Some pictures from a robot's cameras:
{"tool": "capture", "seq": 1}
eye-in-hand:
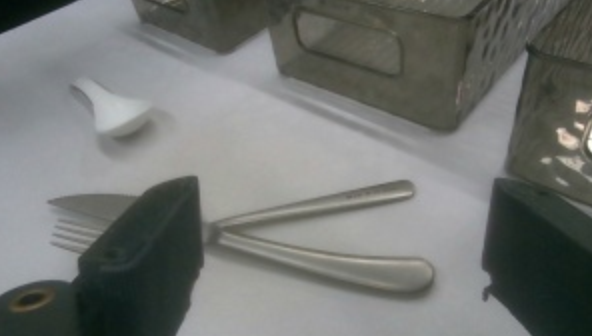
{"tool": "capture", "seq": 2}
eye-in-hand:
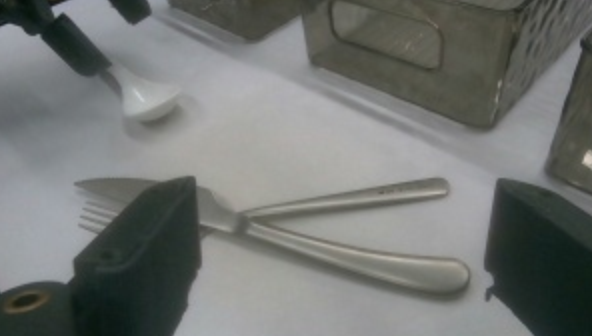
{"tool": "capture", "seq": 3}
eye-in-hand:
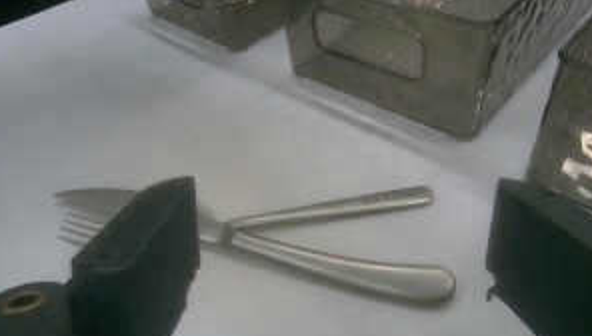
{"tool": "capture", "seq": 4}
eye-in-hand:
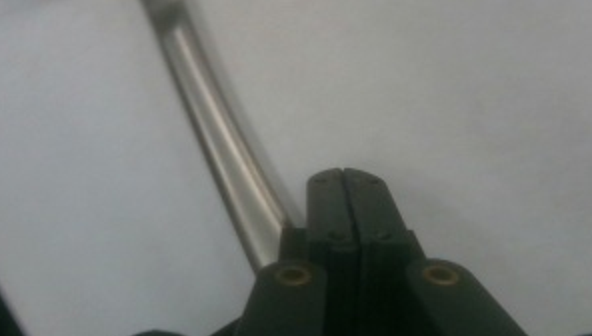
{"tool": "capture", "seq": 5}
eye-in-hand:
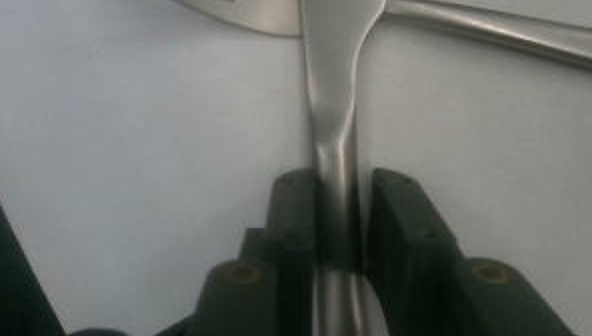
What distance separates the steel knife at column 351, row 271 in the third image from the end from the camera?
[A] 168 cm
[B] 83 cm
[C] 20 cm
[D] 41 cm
C
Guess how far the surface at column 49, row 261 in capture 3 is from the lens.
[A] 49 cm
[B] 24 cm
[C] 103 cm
B
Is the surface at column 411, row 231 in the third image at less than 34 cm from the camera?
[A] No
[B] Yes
B
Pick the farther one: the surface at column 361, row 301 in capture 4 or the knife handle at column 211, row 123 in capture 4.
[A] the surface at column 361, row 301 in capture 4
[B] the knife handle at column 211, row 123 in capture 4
B
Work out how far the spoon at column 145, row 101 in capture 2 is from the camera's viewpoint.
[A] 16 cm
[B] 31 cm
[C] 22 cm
B
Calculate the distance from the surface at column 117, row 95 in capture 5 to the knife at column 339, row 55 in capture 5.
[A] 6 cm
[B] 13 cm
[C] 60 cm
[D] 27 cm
A
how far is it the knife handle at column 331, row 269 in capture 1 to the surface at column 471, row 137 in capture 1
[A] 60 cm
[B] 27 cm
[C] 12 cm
C
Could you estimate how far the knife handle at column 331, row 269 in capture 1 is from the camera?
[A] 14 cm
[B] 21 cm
B
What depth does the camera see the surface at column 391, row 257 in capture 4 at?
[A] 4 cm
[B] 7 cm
B
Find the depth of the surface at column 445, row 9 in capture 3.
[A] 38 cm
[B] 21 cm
A
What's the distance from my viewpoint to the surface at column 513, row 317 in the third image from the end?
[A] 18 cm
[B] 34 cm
A
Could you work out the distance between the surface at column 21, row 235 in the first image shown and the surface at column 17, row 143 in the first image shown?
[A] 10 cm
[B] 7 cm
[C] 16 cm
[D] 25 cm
A
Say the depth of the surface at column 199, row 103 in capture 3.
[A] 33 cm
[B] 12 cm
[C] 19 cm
A
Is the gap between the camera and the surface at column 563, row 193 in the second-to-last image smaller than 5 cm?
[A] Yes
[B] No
B
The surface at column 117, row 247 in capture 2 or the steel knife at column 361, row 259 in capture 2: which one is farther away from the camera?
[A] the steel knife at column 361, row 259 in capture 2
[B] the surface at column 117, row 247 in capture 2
A
